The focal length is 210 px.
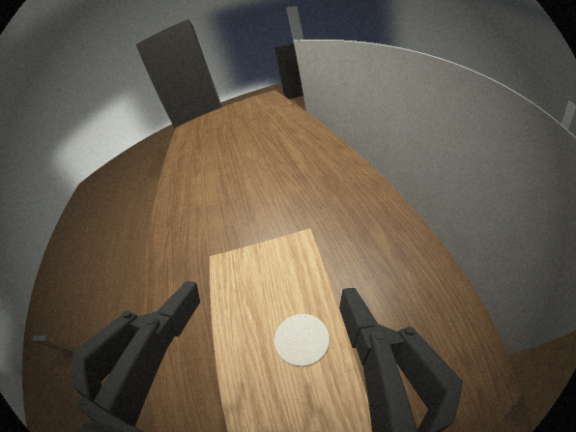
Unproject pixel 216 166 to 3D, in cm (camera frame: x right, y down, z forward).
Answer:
(-23.8, -16.4, 64.5)

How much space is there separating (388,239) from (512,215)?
324 millimetres

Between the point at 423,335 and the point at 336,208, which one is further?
the point at 336,208

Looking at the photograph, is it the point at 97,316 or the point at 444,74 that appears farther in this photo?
the point at 97,316

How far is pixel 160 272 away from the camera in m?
0.414

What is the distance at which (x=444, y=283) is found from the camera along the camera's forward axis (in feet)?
0.950

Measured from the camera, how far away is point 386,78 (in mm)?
500

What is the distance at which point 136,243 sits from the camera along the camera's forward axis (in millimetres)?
1571

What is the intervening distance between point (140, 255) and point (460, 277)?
2.009 metres

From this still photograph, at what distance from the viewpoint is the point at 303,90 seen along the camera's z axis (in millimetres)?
1159

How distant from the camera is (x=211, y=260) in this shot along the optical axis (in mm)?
414

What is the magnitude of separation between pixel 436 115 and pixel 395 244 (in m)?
0.360

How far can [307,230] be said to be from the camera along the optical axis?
1.384 ft

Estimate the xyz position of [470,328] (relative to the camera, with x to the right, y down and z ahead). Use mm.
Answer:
(319, 195, 223)

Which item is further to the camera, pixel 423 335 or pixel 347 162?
pixel 347 162

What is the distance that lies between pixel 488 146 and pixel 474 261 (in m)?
0.325

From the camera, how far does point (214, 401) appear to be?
229mm
